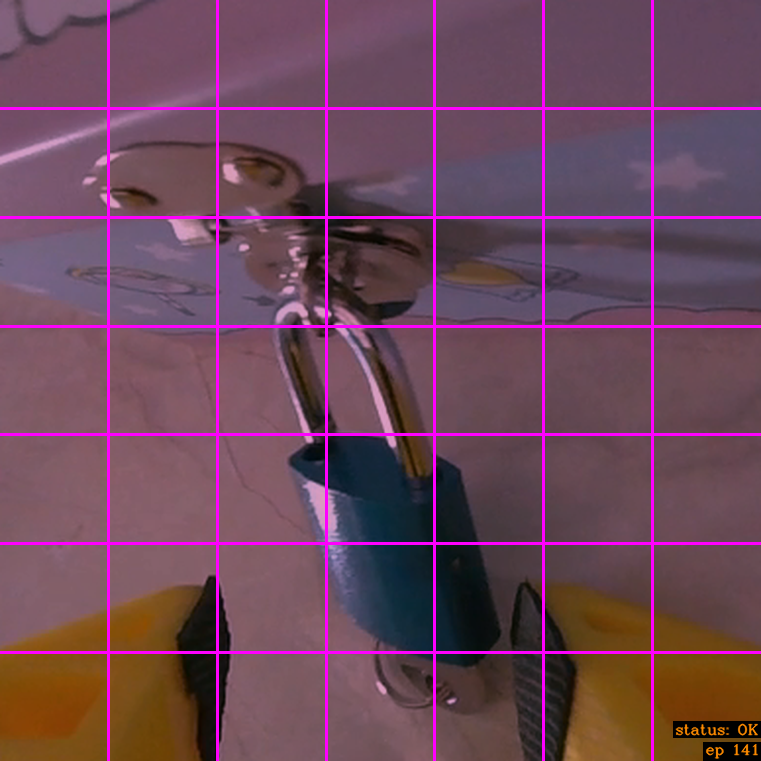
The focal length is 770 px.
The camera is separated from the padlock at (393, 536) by 9 centimeters.
